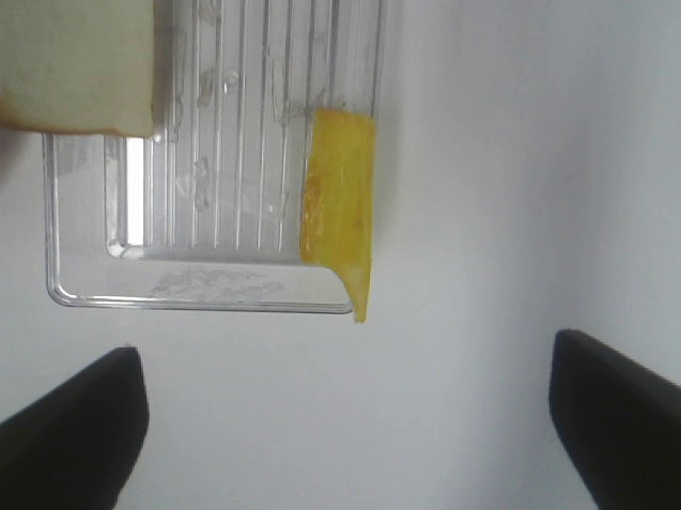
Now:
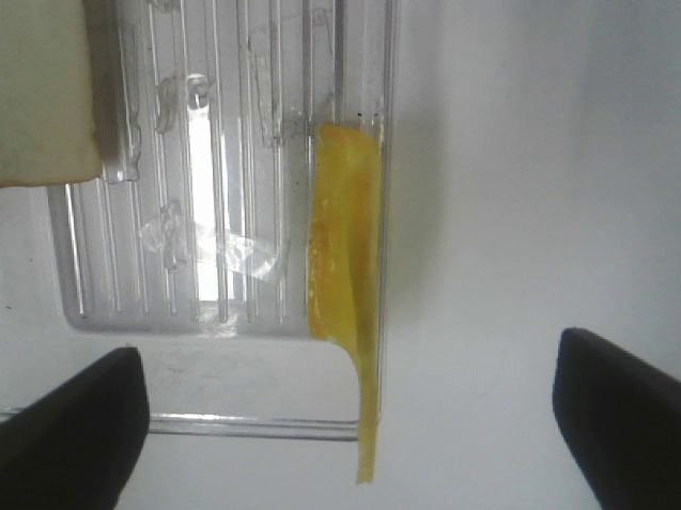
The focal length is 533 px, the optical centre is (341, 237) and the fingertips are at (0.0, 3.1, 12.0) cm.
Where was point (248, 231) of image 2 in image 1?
[258, 184]
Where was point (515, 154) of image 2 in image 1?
[454, 137]
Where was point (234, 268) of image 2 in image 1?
[246, 211]
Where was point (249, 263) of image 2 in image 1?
[258, 207]
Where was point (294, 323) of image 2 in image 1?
[288, 252]
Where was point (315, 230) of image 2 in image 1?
[310, 184]
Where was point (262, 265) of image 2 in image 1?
[267, 209]
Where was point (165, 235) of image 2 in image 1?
[195, 184]
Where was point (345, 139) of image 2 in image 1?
[340, 117]
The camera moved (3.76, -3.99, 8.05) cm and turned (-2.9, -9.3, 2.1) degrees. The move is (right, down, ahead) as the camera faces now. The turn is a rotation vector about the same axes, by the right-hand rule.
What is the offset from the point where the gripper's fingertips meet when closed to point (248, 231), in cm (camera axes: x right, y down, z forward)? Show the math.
Same point in image 1: (258, 184)
Lens distortion: small
Without the rotation = (258, 184) rotated by (2.9, 9.3, -2.1) degrees = (343, 159)
Parallax in x = 343 − 248 = 95 px
Pixels from centre = 343 − 341 = 2 px
Depth = (focal length × move right − pixels from centre × move ahead) / parallax = (533 × 3.76 − 2 × 8.05) / 95 = (2004.08 − 16.1) / 95 = 1987.98 / 95 = 20.9 cm
Right of the camera = (x − centre x) × depth / focal length = (248 − 341) × 20.9 / 533 = -3.6 cm
Down from the camera = (y − centre y) × depth / focal length = (231 − 237) × 20.9 / 533 = -0.2 cm
From the fingertips = (right, down, depth) − fingertips = (-3.6, -0.2, 20.9) − (0.0, 3.1, 12.0) = (-3.6, -3.3, 8.9) cm
If I closed now, would that point be between the fingertips? no
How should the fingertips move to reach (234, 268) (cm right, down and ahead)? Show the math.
Same point in image 1: (246, 211)
Lens distortion: small
Without the rotation = (246, 211) rotated by (2.9, 9.3, -2.1) degrees = (332, 186)
Parallax in x = 332 − 234 = 98 px
Pixels from centre = 332 − 341 = -9 px
Depth = (focal length × move right − pixels from centre × move ahead) / parallax = (533 × 3.76 − (-9) × 8.05) / 98 = (2004.08 − (-72.45)) / 98 = 2076.53 / 98 = 21.2 cm
Right of the camera = (x − centre x) × depth / focal length = (234 − 341) × 21.2 / 533 = -4.3 cm
Down from the camera = (y − centre y) × depth / focal length = (268 − 237) × 21.2 / 533 = 1.2 cm
From the fingertips = (right, down, depth) − fingertips = (-4.3, 1.2, 21.2) − (0.0, 3.1, 12.0) = (-4.3, -1.9, 9.2) cm
If I closed now, would that point be between the fingertips? no
